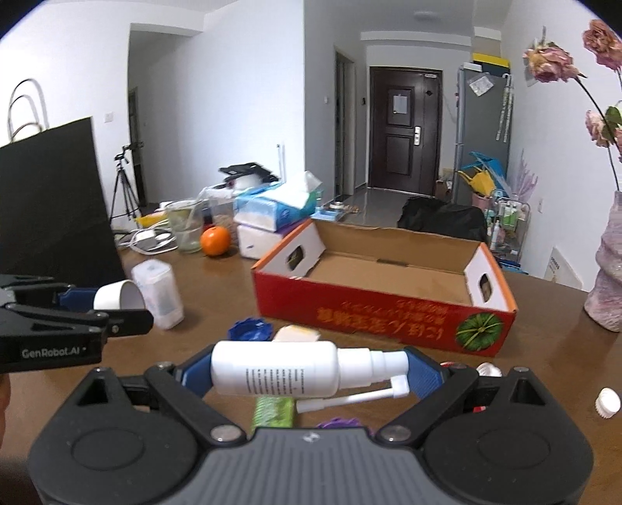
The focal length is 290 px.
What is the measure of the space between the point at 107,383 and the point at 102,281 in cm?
48.3

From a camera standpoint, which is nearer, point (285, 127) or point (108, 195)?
point (108, 195)

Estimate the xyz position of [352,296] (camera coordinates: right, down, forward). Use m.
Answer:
(0.045, 0.018, 0.322)

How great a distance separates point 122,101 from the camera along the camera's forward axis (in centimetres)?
188.7

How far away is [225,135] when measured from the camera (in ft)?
9.37

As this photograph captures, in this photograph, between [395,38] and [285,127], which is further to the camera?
[395,38]

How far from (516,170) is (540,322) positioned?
227.9 cm

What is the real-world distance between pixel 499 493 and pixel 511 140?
3.05 metres

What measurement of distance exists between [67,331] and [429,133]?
189.30 inches

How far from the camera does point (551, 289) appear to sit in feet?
1.45

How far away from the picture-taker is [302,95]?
233.3 cm

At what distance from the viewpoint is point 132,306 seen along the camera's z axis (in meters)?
0.18

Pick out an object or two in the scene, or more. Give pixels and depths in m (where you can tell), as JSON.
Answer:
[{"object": "open red cardboard box", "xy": [383, 316], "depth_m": 0.323}, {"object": "blue lid", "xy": [249, 330], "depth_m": 0.346}, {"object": "white spray bottle", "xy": [280, 371], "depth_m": 0.115}, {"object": "green bottle", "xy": [272, 411], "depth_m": 0.223}, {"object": "purple lid", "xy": [338, 423]}, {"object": "tube", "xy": [118, 297], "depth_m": 0.167}]

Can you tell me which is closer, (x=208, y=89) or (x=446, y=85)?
(x=208, y=89)

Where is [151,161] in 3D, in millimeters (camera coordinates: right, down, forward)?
(-2394, -1771, 3533)

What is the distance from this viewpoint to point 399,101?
3.77m

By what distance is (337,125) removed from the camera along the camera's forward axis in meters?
3.34

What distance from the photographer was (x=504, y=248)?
1.71 metres
